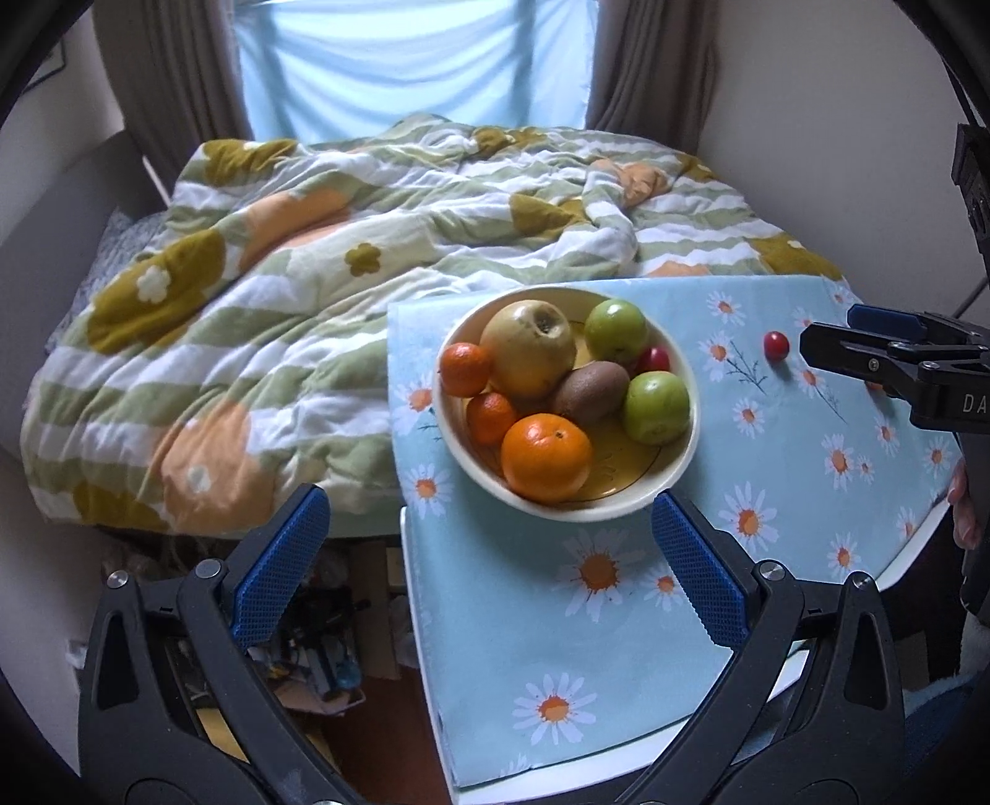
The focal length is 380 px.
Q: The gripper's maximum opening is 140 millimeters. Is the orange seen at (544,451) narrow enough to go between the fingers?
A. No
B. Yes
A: B.
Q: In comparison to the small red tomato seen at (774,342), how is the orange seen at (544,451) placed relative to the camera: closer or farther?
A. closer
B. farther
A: A.
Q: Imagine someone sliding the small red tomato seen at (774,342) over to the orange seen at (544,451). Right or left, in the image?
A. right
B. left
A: B.
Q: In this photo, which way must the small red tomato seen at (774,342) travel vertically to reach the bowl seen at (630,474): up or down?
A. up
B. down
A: B.
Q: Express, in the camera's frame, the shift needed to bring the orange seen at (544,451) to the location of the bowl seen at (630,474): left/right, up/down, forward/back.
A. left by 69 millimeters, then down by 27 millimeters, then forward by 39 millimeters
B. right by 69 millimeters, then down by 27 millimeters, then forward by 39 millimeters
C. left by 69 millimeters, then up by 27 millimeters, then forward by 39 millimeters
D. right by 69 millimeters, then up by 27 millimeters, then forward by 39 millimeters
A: B.
